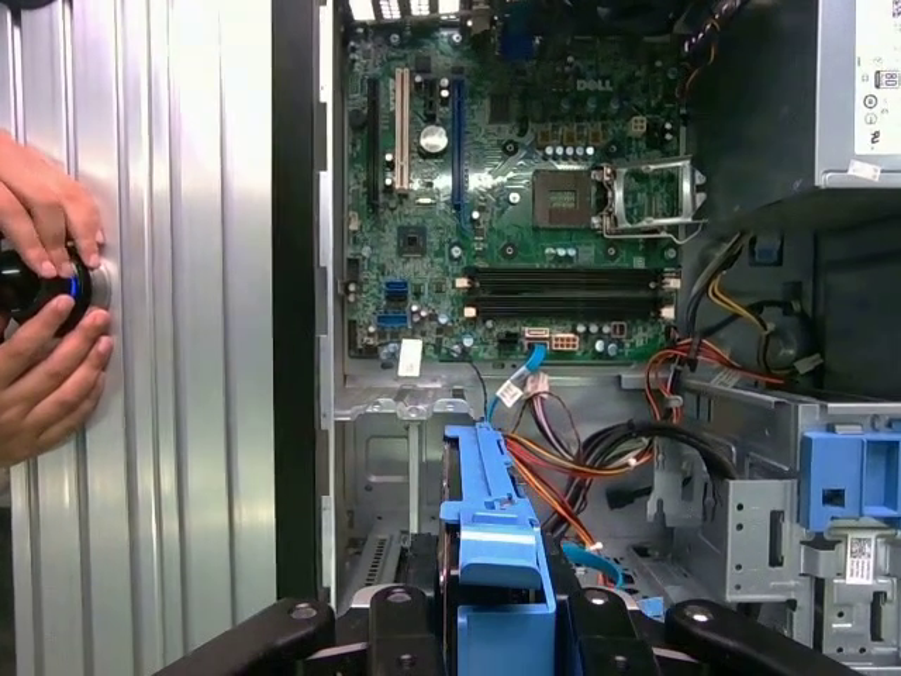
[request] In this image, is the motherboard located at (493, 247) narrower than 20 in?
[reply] yes
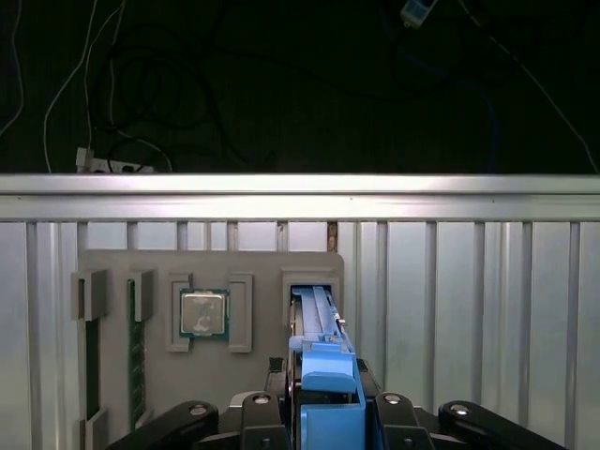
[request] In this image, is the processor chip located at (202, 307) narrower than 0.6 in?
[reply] no
